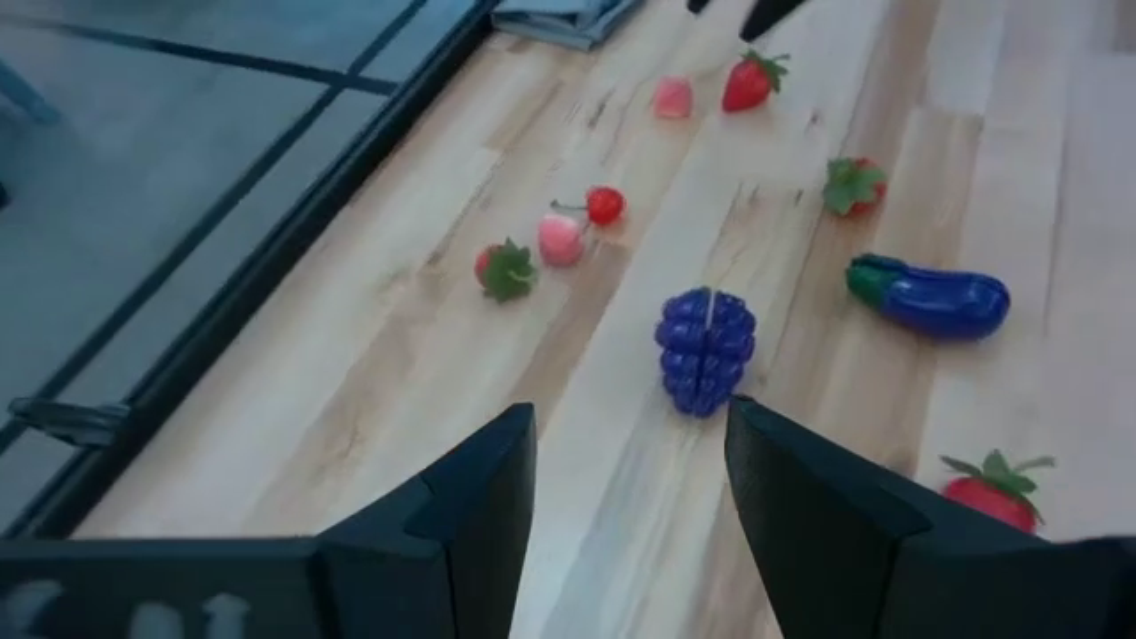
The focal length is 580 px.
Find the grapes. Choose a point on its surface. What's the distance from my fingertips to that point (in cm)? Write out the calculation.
Where the fingertips would meet: at (627, 426), depth ~ 11.0 cm
Grapes: at (707, 348), depth ~ 27.7 cm
Forward = object depth - fingertip depth = 27.7 - 11.0 = 16.7 cm
Right of the fingertips ~ 5.4 cm
Down from the fingertips ~ -0.8 cm
Straight-line distance = sqrt(forward**2 + right**2 + down**2) = sqrt(16.7**2 + 5.4**2 + (-0.8)**2) = 17.6 cm
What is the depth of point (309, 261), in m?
0.408
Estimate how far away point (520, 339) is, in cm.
34.3
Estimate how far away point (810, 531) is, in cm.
7.4
